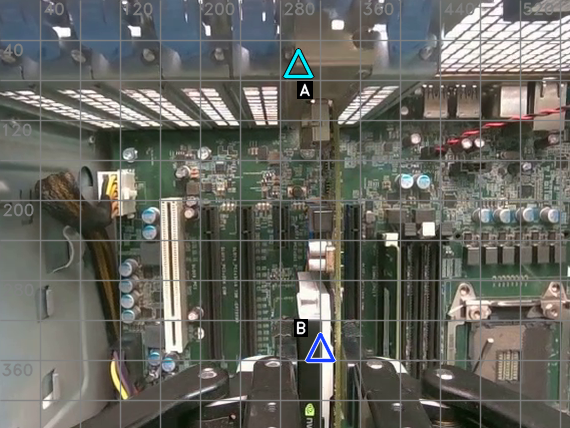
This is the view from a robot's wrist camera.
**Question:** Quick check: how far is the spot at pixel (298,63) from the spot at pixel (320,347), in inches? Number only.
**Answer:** 3.4

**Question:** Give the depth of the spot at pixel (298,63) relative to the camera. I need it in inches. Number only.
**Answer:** 4.3

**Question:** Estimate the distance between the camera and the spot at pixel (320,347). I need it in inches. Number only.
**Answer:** 4.9

